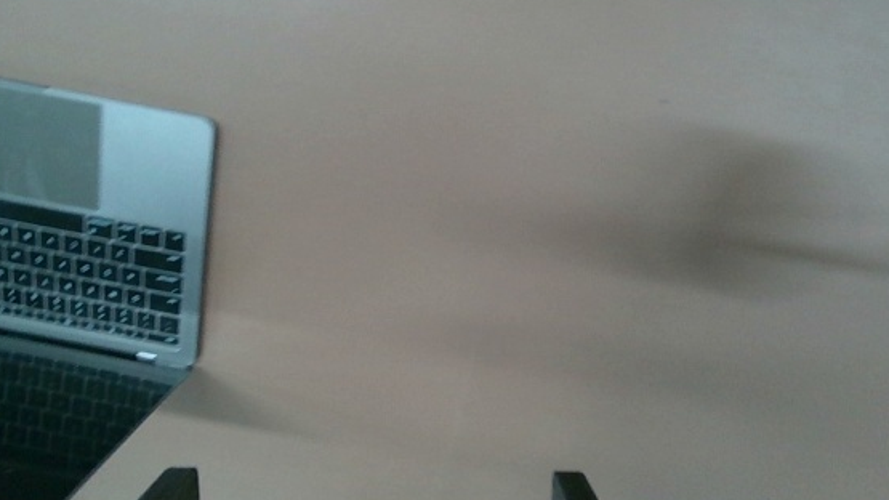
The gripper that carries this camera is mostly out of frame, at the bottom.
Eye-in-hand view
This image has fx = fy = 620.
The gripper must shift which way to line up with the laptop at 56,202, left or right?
left
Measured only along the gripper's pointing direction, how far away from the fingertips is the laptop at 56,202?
13.0 inches
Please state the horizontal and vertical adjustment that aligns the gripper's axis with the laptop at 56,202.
10.7 inches left; 2.7 inches up
